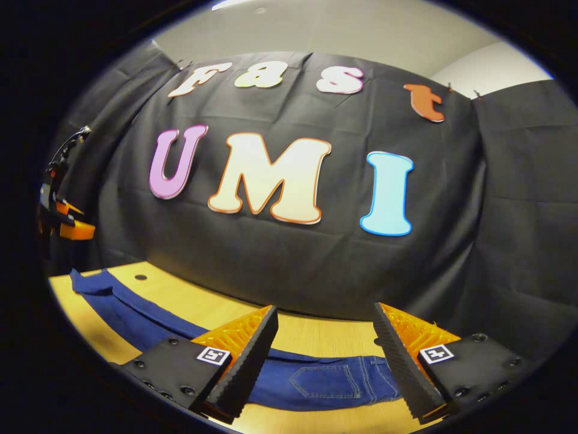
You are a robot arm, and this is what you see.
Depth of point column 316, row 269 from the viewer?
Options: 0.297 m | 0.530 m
0.530 m
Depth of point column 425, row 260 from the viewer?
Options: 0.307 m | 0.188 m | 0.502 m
0.502 m
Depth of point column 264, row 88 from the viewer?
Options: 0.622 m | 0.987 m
0.622 m
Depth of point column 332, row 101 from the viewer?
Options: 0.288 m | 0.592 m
0.592 m
